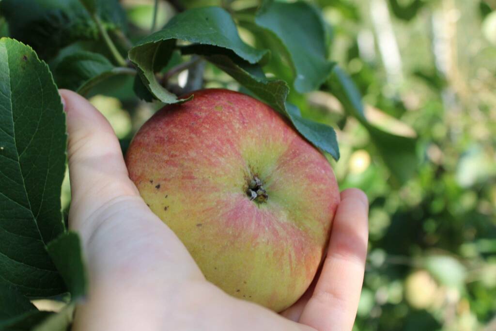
Q1. how far apart the red and green apple near 239,193 and the green leaf near 277,100
A1. The distance of the red and green apple near 239,193 from the green leaf near 277,100 is about 39 millimeters.

Q2. How long is the red and green apple near 239,193, measured along its longest visible side?
A2. At its longest, the red and green apple near 239,193 measures roughly 76 millimeters.

Q3. Please identify which of the red and green apple near 239,193 and the stem of leaf near 109,41 is nearest the camera.
A3. Comparing the red and green apple near 239,193 and the stem of leaf near 109,41, the smaller distance from the camera belongs to the red and green apple.

